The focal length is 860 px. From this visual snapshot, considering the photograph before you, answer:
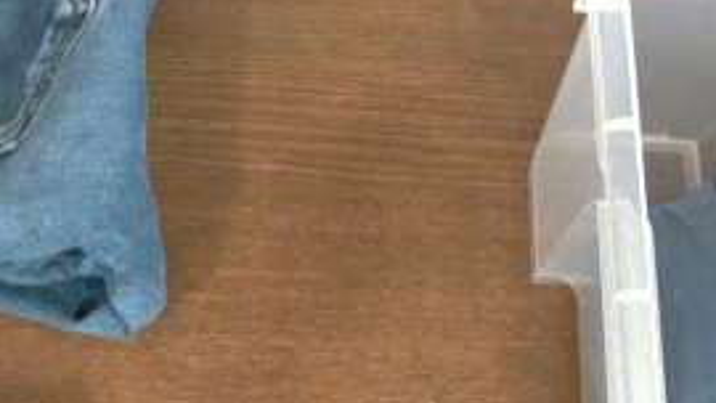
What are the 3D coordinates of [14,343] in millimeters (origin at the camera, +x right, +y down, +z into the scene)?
(-138, 57, 338)

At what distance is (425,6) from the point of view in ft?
1.390

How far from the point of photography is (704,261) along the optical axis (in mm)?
321

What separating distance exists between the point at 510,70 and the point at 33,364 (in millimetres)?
248

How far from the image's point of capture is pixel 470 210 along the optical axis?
38.1cm

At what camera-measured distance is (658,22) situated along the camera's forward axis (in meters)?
0.314

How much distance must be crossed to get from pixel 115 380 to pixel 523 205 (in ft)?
0.621

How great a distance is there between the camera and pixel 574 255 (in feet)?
1.130

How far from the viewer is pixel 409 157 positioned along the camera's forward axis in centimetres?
38.9

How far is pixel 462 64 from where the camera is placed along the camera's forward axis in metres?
0.412

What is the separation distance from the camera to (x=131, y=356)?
1.117 feet

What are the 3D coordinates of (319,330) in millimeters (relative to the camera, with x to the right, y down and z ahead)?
(-16, 53, 352)

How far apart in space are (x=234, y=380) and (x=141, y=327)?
0.043 m

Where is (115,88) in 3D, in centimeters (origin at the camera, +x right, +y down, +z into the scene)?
(-9.0, -4.1, 32.4)

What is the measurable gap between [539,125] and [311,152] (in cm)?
10.6

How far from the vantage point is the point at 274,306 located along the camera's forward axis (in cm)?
35.5

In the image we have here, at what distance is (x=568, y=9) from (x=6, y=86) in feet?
0.851

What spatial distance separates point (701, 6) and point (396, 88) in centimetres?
14.1
